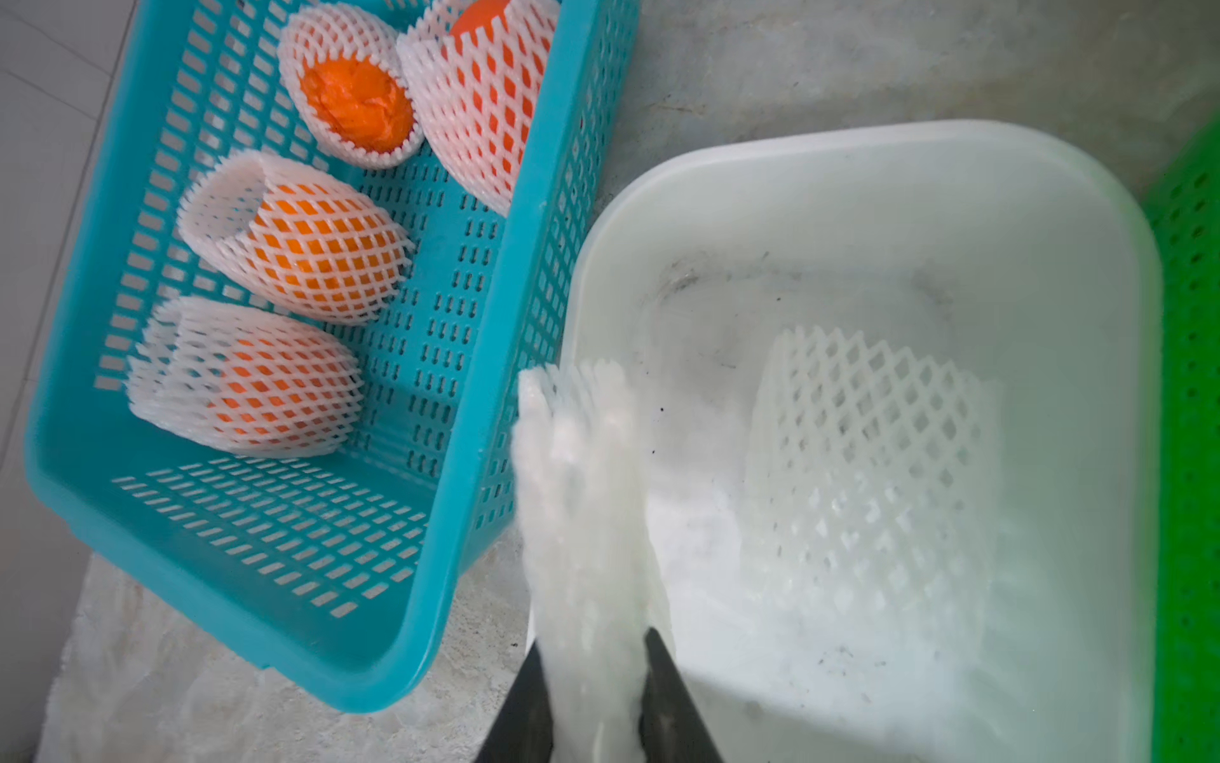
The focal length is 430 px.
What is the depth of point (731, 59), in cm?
22.7
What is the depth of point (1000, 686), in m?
0.15
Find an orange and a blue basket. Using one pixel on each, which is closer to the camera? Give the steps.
Orange: pixel (358, 99), depth ≈ 23.2 cm
Blue basket: pixel (311, 557), depth ≈ 18.3 cm
Depths: 18.3 < 23.2
Answer: blue basket
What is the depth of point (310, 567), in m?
0.18
